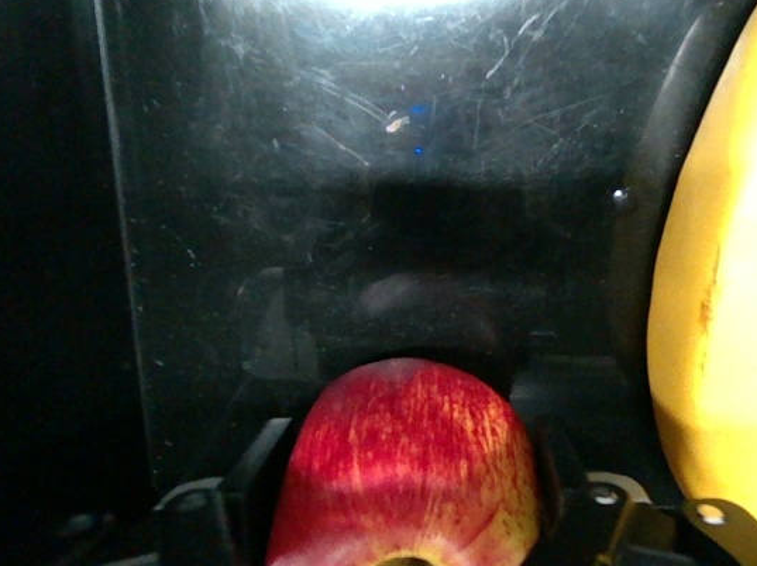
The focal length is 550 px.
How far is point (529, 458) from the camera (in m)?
0.14
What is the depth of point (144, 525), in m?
0.11
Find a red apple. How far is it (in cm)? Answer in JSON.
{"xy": [406, 461], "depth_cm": 12.1}
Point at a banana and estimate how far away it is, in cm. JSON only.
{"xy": [750, 299], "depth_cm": 13.3}
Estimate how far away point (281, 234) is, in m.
0.16
